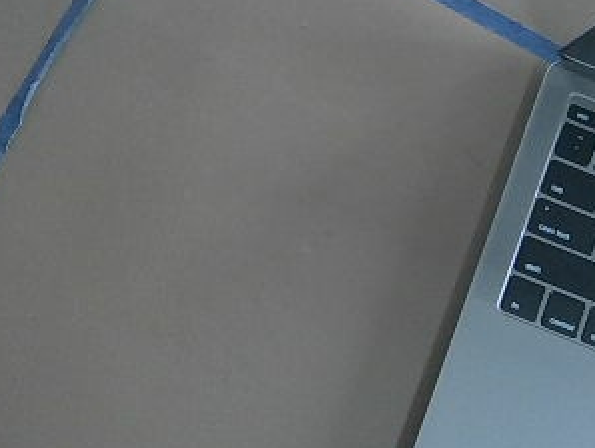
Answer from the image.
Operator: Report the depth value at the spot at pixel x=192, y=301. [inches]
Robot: About 15.8 inches.
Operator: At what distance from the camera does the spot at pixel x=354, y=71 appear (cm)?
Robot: About 42.3 centimeters.
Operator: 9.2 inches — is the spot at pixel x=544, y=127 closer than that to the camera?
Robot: No.
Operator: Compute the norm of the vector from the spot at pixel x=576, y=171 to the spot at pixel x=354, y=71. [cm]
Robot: About 11.1 centimeters.
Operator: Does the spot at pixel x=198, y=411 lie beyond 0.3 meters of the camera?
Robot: Yes.
